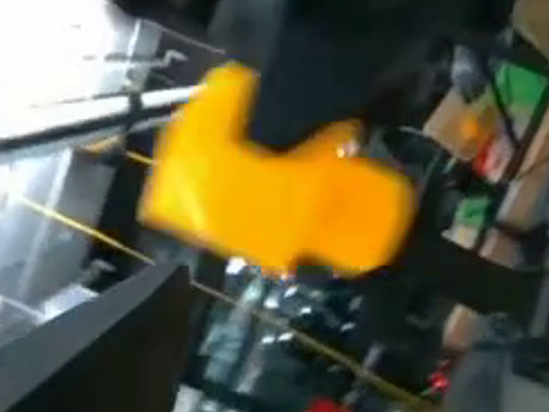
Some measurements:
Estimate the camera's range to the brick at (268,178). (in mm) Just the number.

172

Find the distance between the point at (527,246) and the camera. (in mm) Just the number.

1835

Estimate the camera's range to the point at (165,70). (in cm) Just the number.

482.0

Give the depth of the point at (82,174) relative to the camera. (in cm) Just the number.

480.9

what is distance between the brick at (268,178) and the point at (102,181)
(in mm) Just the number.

4974

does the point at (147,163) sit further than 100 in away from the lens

yep

